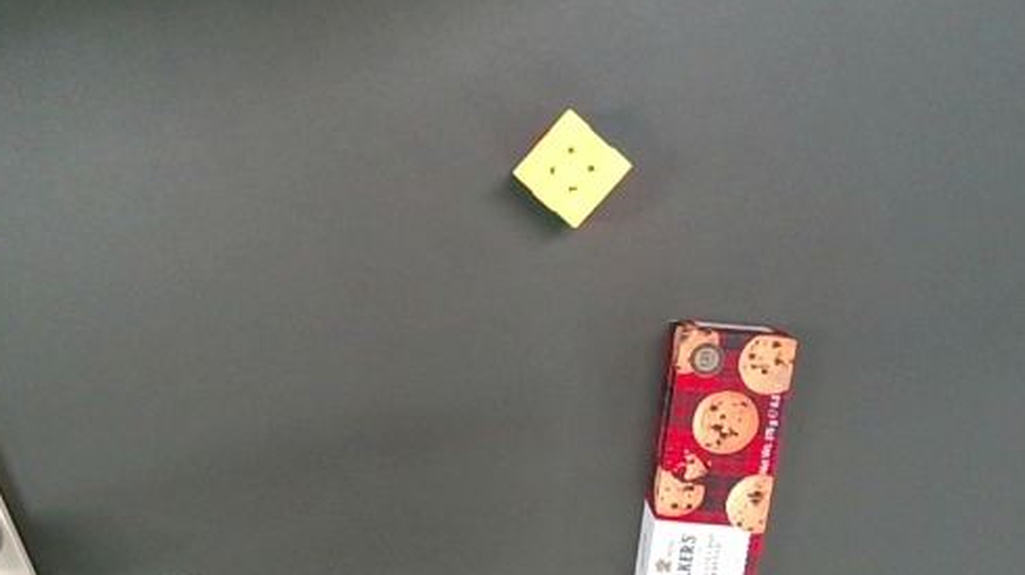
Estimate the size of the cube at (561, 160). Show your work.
Real size ≈ 5.8 cm
Endpoints: (538, 140), (604, 199)
Size in the image = √((604 - 538)² + (199 - 140)²) = 89 px
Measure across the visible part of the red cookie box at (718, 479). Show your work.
Real size ≈ 8.8 cm
Endpoints: (654, 470), (772, 488)
Size in the image = √((772 - 654)² + (488 - 470)²) = 119 px
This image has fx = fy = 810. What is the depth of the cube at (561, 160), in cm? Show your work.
Depth = focal length × real size / size in the image = 810 × 5.8 / 89 = 52.8 cm
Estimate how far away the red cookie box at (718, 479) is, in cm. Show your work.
Depth = focal length × real size / size in the image = 810 × 8.8 / 119 = 59.9 cm
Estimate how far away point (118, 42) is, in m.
0.562
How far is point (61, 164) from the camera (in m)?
0.579
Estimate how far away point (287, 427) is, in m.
0.621
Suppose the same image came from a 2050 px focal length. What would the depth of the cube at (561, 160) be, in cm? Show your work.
Depth = focal length × real size / size in the image = 2050 × 5.8 / 89 = 133.6 cm
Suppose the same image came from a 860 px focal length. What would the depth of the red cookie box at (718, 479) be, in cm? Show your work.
Depth = focal length × real size / size in the image = 860 × 8.8 / 119 = 63.6 cm
